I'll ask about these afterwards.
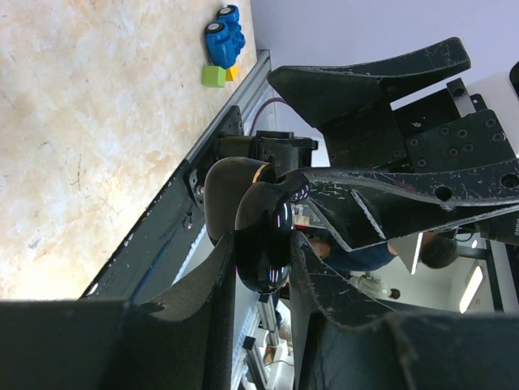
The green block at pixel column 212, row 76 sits 0.494 m from the camera.
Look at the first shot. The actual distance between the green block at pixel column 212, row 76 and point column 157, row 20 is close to 0.120 m.
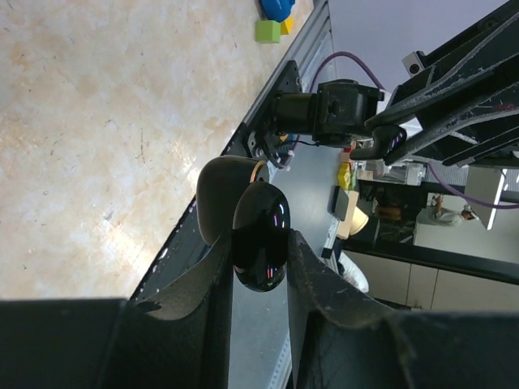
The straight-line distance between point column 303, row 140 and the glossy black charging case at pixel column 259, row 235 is 0.563 m.
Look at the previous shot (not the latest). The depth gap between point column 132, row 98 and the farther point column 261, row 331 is 0.552 m.
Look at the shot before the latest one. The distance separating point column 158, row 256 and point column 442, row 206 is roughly 0.343 m.
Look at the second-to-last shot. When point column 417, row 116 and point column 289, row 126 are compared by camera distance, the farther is point column 289, row 126.
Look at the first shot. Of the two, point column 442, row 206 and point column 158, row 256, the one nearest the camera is point column 442, row 206.
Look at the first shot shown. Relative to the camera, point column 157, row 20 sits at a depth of 0.386 m.
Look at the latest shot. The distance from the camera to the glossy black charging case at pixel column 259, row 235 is 0.130 m.
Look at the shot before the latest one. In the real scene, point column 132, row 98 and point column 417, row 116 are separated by 0.279 m, point to point.
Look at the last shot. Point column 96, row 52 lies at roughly 0.265 m from the camera.
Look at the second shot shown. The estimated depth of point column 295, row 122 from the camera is 0.509 m.
